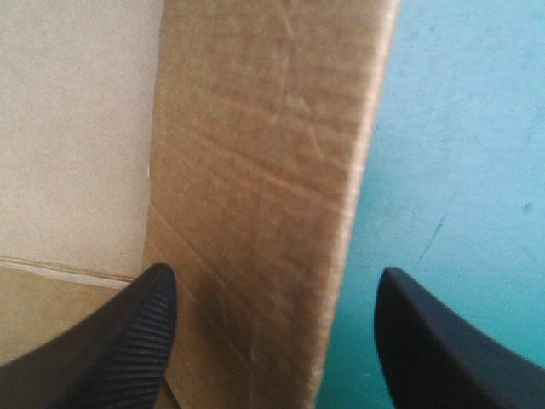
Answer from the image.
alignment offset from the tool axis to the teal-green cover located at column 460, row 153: right 0.077 m, up 0.023 m
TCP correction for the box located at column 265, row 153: left 0.003 m, up 0.044 m
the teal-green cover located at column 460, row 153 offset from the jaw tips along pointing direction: 0.066 m
